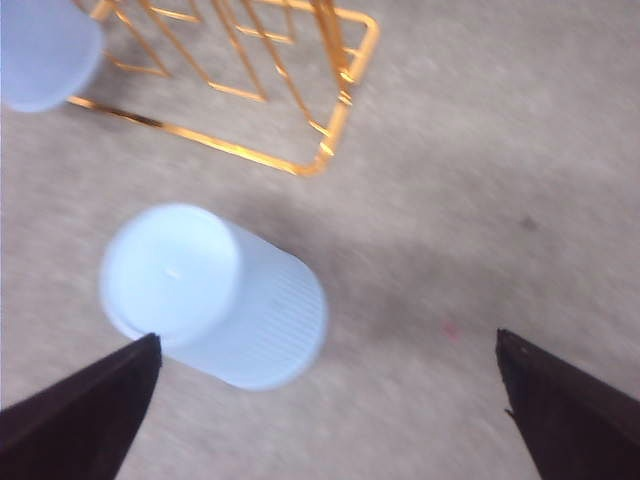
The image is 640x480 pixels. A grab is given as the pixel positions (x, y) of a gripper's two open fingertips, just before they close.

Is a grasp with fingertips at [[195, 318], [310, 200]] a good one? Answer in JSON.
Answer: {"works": false, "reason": "finger_hits_object"}

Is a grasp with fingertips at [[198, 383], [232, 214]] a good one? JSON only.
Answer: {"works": true}

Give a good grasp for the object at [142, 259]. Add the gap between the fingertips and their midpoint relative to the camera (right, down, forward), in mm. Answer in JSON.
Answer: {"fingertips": [[168, 379], [263, 216]], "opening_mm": 82, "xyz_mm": [-49, 25, 202]}

